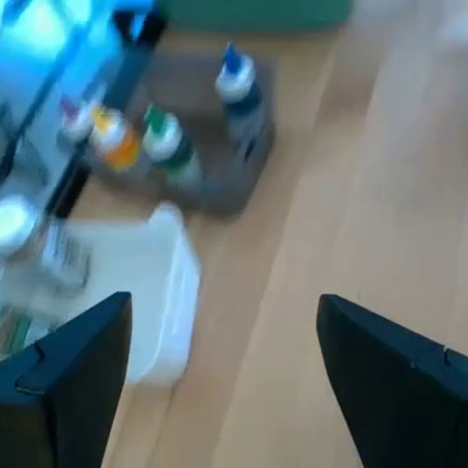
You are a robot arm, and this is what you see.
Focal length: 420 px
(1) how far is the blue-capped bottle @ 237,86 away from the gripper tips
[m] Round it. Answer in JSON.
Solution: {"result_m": 0.30}
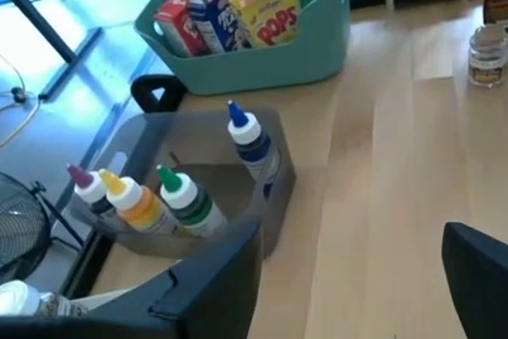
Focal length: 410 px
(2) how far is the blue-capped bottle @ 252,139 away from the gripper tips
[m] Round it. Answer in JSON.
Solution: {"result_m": 0.28}
